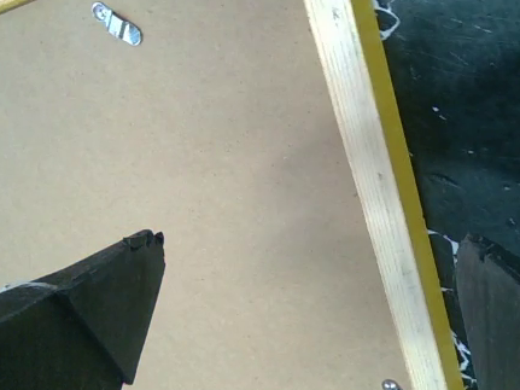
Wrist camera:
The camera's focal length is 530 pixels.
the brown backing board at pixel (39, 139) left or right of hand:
Left.
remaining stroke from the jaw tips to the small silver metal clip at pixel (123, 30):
0.10 meters.
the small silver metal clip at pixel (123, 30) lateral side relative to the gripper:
Left.
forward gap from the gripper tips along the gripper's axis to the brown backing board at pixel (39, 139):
0.09 meters.
